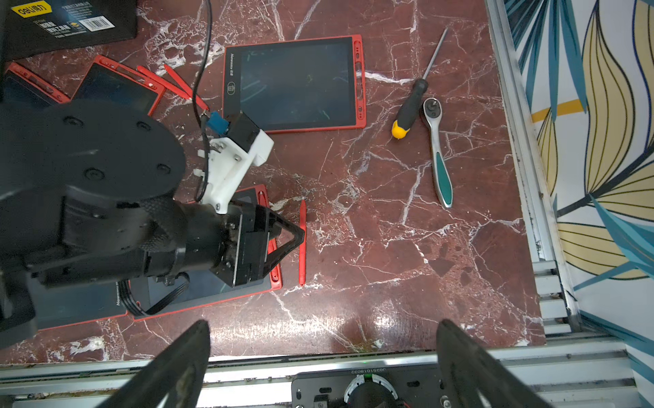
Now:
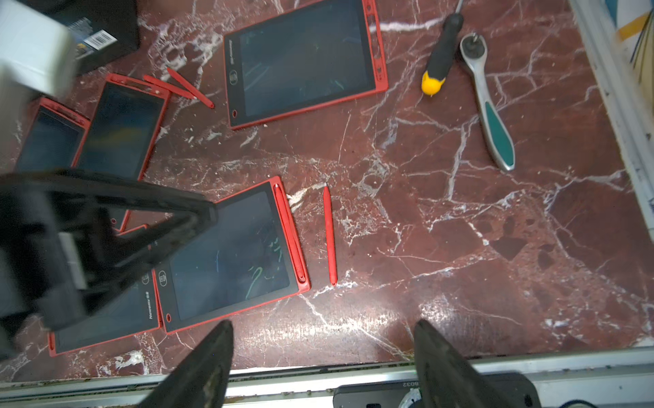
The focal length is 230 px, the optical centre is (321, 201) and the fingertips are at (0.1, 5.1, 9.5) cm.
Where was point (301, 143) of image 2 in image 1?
[287, 159]
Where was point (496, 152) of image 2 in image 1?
[440, 192]
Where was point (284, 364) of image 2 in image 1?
[250, 353]
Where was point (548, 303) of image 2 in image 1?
[464, 311]
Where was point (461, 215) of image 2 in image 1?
[410, 238]
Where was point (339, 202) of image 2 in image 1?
[315, 215]
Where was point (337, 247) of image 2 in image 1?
[309, 253]
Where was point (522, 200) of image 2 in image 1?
[454, 231]
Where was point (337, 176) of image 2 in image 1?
[316, 192]
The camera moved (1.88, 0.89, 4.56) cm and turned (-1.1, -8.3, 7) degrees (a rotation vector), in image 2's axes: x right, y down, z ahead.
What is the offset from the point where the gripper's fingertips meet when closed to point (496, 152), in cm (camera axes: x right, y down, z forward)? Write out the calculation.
Match in image 1: (440, 192)
Lens distortion: small, but non-square pixels can throw off triangulation
Estimated depth ≈ 24.2 cm
Right of the camera ≈ 18.5 cm
Down from the camera ≈ -4.8 cm
From the fingertips = (right, down, depth) − fingertips = (18.5, -4.8, 24.2) − (0.1, 5.1, 9.5) = (18.4, -9.9, 14.7) cm
Would the fingertips close on that exact spot? no
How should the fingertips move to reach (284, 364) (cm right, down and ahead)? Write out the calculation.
Match in image 1: (250, 353)
Lens distortion: small, but non-square pixels can throw off triangulation
Estimated depth ≈ 28.5 cm
Right of the camera ≈ -4.6 cm
Down from the camera ≈ 19.0 cm
From the fingertips = (right, down, depth) − fingertips = (-4.6, 19.0, 28.5) − (0.1, 5.1, 9.5) = (-4.7, 13.9, 19.0) cm
Would the fingertips close on that exact spot? no
